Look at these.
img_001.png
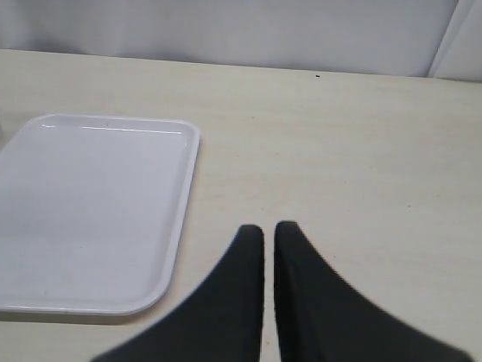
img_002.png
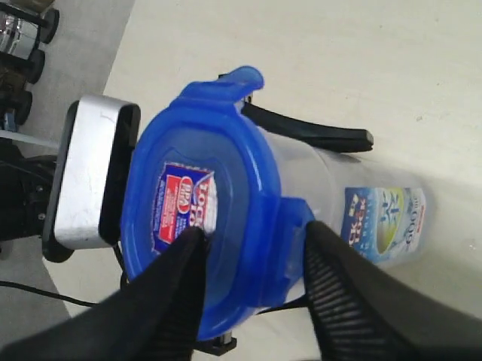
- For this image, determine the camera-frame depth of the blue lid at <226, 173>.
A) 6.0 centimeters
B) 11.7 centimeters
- B
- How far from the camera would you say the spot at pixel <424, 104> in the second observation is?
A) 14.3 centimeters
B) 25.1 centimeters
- B
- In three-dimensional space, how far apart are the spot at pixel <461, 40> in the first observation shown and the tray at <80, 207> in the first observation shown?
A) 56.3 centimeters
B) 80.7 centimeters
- A
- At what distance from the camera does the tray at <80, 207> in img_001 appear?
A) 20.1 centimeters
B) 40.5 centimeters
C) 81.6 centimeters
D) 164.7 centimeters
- B
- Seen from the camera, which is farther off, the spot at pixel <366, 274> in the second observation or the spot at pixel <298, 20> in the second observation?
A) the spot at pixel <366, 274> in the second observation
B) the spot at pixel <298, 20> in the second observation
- B
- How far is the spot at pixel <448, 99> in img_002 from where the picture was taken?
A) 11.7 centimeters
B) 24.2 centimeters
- B
